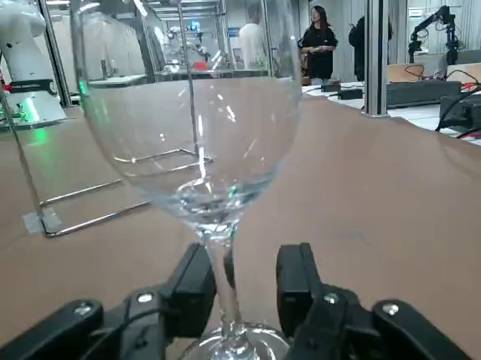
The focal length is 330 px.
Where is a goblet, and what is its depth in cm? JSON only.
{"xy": [186, 48], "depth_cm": 9.7}
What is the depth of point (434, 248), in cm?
26.0
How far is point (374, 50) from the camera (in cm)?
71.3
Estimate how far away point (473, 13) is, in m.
4.039
